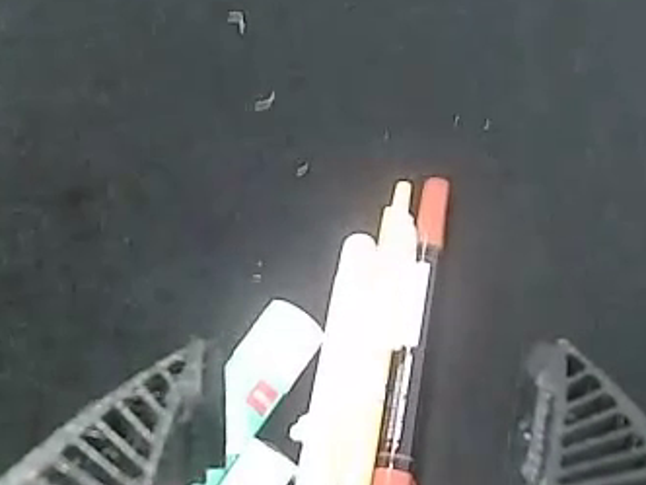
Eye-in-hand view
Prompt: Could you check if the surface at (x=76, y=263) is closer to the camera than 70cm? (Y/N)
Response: Y

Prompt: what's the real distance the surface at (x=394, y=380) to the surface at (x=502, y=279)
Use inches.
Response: 2.2in

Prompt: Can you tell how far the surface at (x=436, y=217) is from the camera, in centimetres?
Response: 30.8cm

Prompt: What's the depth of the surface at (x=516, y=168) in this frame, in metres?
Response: 0.321m

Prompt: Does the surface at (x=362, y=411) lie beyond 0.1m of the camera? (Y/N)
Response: Y

